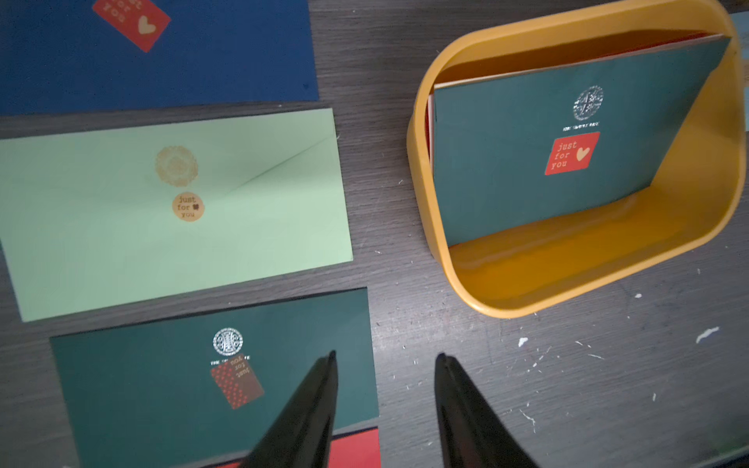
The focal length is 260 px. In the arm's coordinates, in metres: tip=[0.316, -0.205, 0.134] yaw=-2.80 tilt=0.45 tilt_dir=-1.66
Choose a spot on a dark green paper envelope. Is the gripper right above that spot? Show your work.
Dark green paper envelope: pixel (500, 119)
Spot straight below the gripper: (350, 283)
Offset right in the image ~ 0.087 m
Offset up in the image ~ 0.106 m
Image right, in the arm's axes = (cos(yaw), sin(yaw)) = (cos(-2.80), sin(-2.80)) = (-0.942, -0.335)
Image up, in the arm's axes = (-sin(yaw), cos(yaw)) = (0.335, -0.942)
Move = offset right * image right + offset up * image up = 0.087 * (-0.942, -0.335) + 0.106 * (0.335, -0.942) = (-0.046, -0.129) m
New position = tip + move = (0.316, -0.205) + (-0.046, -0.129) = (0.270, -0.334) m
Distance to move = sqrt((-0.046)**2 + (-0.129)**2) = 0.137 m
Lined up (within 0.02 m)? 0.137 >= 0.02, so no
